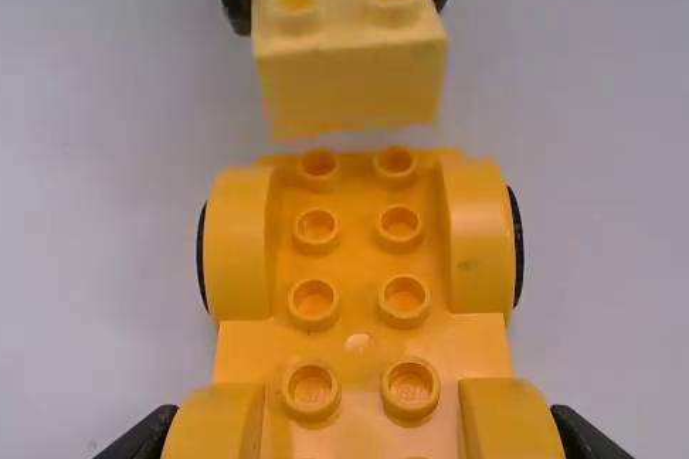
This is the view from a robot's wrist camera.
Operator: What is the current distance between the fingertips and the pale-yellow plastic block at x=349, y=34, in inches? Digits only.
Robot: 2.7
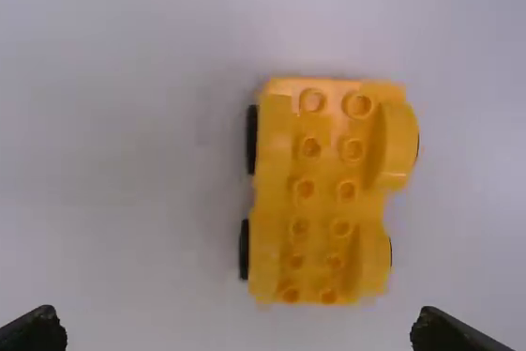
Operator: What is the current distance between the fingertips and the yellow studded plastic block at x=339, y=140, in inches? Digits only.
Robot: 2.9
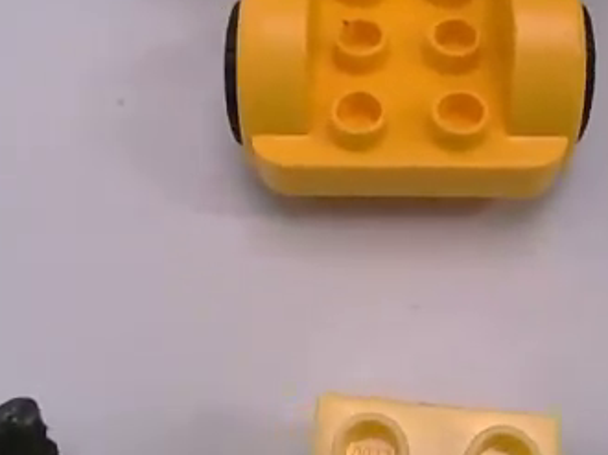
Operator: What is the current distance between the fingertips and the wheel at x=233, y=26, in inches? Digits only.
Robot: 2.7
